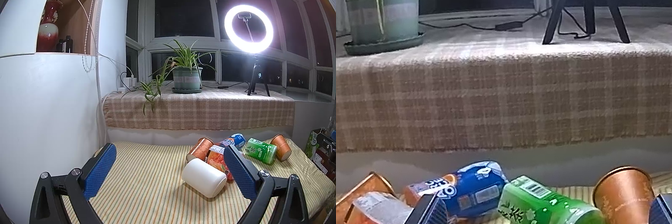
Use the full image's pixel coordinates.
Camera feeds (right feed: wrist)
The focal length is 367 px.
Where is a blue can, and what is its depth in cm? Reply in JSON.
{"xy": [466, 190], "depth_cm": 41.3}
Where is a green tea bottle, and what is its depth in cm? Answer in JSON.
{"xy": [557, 221], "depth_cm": 34.3}
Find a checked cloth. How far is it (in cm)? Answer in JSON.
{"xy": [466, 96], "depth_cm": 48.1}
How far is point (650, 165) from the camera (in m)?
0.540
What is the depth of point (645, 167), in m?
0.540
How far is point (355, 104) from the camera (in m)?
0.472
